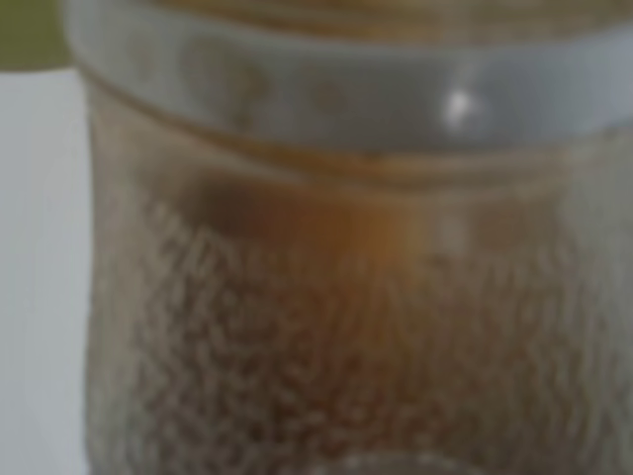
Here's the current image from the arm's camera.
* **depth reading for point (71, 245):** 224 millimeters
* **measured depth of point (24, 201):** 204 millimeters
* **point-to-point distance point (63, 252)–point (67, 295):** 19 millimeters
* **point (63, 252) camera depth:** 222 millimeters
* **point (19, 392) depth value:** 233 millimeters
